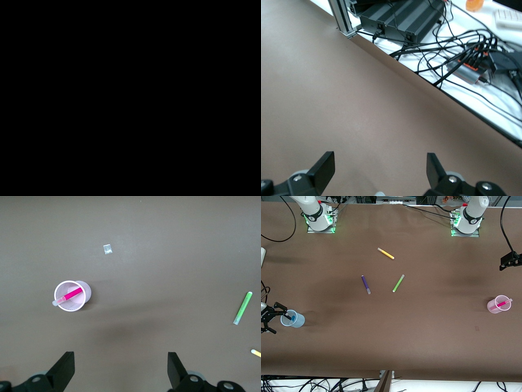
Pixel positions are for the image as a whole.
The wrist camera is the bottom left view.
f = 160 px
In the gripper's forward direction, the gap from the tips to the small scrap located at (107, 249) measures 38.5 cm.
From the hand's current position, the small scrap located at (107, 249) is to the left.
